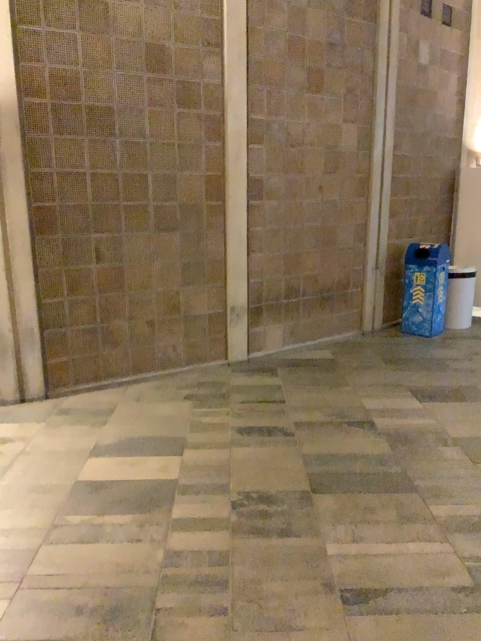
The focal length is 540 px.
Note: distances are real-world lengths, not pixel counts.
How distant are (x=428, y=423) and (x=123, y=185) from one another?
3.03m

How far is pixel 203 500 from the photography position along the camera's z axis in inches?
115

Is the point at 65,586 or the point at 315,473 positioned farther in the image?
the point at 315,473

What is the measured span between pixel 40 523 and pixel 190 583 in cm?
92

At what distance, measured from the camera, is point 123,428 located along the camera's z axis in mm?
3840

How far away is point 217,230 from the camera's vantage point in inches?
195

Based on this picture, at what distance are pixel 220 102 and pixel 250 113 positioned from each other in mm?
333

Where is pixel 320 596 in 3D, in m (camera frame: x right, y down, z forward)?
(0.34, 1.18, 2.23)

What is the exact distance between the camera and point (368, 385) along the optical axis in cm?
460

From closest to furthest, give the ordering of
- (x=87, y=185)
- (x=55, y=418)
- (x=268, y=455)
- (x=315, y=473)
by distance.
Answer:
(x=315, y=473) < (x=268, y=455) < (x=55, y=418) < (x=87, y=185)

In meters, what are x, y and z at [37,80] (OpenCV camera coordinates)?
(-1.49, -1.72, 3.96)

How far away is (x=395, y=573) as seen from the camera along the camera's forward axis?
92.5 inches

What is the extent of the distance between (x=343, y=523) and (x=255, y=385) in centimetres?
203

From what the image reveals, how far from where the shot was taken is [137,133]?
441 cm

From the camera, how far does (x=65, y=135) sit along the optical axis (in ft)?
13.5

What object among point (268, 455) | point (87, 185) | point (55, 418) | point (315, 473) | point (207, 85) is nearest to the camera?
point (315, 473)

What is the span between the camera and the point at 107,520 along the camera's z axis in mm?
2748

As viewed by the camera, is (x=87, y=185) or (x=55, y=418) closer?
(x=55, y=418)

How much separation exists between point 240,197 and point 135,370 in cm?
185

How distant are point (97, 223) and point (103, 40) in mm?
1392

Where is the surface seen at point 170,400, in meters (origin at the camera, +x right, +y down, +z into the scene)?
(-0.56, 0.71, 4.34)

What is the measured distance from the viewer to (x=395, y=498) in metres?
2.93

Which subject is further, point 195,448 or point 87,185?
point 87,185
